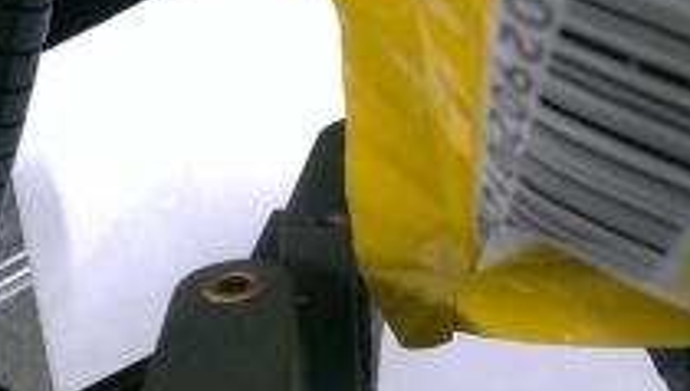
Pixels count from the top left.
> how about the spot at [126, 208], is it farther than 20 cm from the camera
yes
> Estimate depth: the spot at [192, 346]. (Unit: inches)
approx. 2.6 in
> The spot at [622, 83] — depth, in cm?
approx. 4.4 cm
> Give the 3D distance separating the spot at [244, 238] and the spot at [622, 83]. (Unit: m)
approx. 0.234 m
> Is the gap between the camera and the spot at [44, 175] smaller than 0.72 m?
yes
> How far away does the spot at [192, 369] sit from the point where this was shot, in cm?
approx. 6.4 cm
